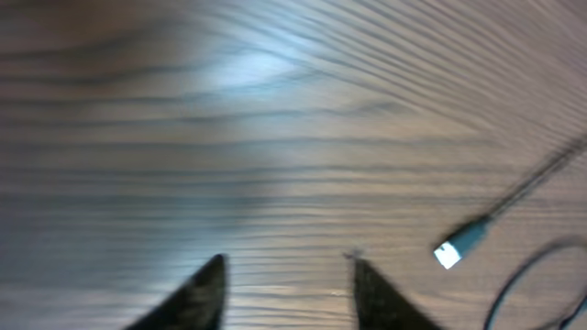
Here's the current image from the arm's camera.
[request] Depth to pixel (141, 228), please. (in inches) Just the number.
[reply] 5.3
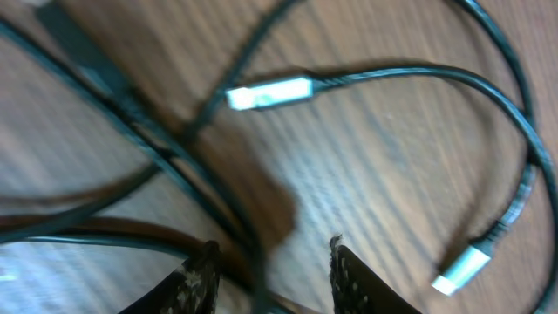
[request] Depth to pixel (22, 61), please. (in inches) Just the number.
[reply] 3.4
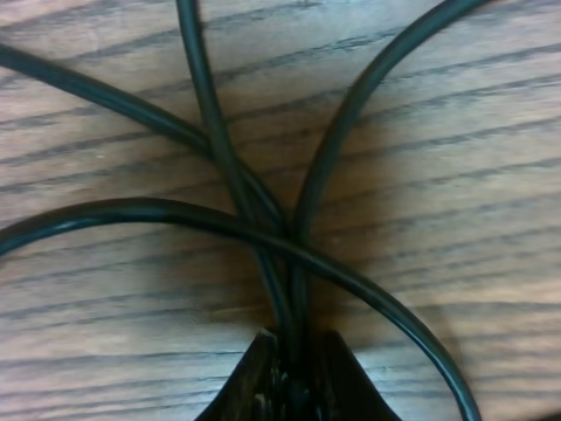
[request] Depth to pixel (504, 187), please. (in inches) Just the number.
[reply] 3.3
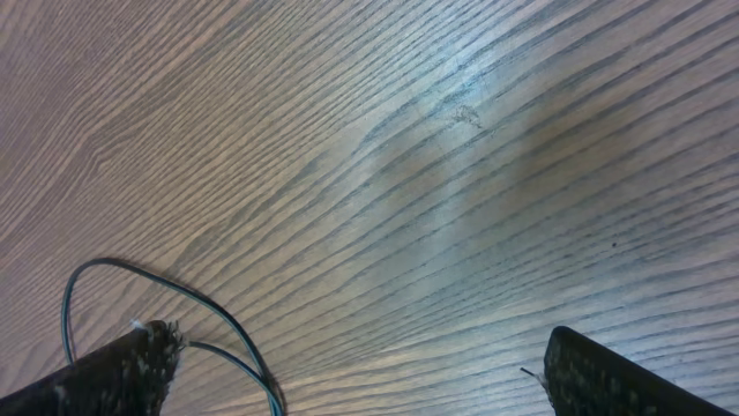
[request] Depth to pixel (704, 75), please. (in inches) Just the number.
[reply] 5.7
